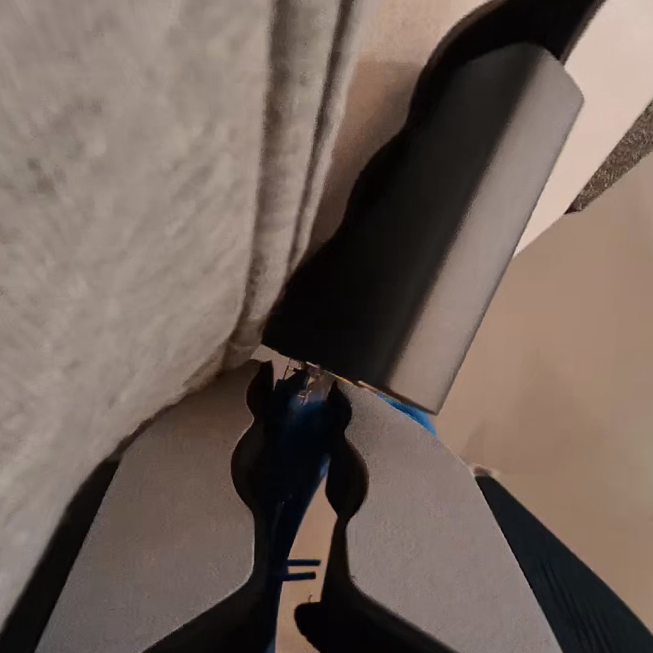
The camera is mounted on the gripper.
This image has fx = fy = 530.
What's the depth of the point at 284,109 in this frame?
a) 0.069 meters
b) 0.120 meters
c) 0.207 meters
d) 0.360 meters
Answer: a
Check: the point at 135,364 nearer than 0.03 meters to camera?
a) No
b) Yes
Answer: a
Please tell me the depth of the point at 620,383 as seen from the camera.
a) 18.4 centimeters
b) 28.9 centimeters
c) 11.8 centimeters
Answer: b
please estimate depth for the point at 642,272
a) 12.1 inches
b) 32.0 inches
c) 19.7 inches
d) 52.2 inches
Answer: a
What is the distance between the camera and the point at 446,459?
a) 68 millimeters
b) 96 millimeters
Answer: b
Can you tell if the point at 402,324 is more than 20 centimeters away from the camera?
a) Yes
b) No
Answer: b
